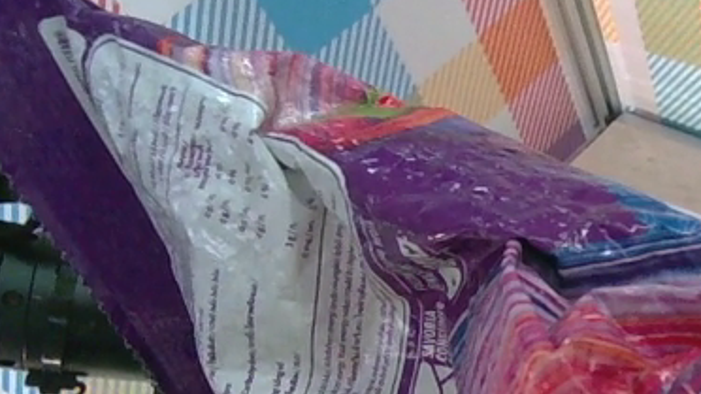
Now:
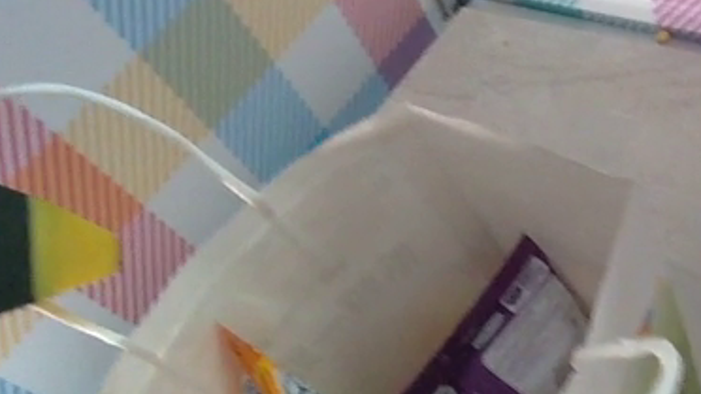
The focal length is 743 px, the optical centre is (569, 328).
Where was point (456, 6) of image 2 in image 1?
[608, 118]
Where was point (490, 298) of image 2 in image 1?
out of view
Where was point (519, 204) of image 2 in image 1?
hidden
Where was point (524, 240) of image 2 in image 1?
hidden
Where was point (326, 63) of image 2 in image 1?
hidden
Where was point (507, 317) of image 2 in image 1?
out of view
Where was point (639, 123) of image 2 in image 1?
out of view
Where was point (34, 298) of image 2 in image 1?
moved
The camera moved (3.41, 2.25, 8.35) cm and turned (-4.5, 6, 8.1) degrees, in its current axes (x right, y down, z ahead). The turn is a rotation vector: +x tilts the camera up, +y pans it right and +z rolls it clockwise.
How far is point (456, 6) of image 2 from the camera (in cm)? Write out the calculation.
Same point in image 1: (608, 118)
Lens distortion: small
Without the rotation = (608, 118) rotated by (4.5, -6, -8.1) degrees = (495, 55)
Parallax in y = 55 - 6 = 49 px
Pixels from centre = 55 - 328 = -273 px
Depth = (focal length * move down - pixels from centre * move ahead) / parallax = (743 * 2.25 - (-273) * 8.35) / 49 = (1671.75 - (-2279.55)) / 49 = 3951.3 / 49 = 80.6 cm
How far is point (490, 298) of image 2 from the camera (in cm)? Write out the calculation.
Same point in image 1: out of view, so can't triangulate
Depth ~ 36.0 cm
